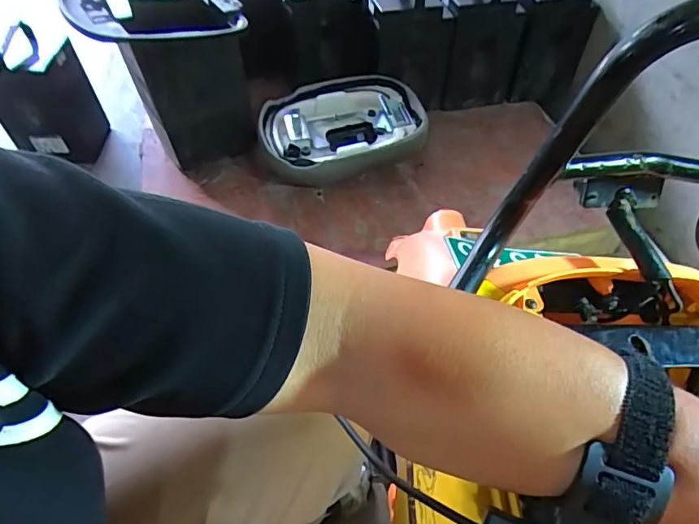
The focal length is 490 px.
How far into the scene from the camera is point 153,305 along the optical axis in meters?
0.208

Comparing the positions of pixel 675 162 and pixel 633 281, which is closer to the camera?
pixel 675 162

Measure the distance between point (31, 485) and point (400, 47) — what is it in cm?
112.7

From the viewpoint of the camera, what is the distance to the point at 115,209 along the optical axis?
221 mm

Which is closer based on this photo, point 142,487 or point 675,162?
point 675,162

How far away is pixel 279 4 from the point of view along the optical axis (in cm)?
115.1

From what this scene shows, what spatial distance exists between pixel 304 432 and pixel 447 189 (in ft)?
2.585

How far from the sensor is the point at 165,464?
0.390 m

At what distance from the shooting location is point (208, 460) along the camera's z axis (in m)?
0.388

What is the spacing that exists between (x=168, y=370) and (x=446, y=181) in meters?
0.938

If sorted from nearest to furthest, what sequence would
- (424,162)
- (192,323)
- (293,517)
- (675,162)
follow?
(192,323) → (675,162) → (293,517) → (424,162)

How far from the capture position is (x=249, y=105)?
3.518 ft

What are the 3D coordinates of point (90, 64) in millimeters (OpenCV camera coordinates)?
(-825, -629, 1610)

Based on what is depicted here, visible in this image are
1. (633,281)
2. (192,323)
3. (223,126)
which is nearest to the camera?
(192,323)

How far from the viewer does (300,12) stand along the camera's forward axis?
1116mm

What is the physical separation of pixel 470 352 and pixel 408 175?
941mm

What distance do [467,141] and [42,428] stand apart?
3.770 ft

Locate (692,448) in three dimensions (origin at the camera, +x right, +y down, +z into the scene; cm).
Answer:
(14.2, 7.7, 19.7)

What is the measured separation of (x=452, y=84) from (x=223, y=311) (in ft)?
3.818

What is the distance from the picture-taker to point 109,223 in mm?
216

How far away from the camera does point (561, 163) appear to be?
310 millimetres

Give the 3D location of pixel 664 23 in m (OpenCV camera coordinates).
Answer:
(0.152, -0.115, 0.236)

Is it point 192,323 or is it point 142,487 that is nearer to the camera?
point 192,323
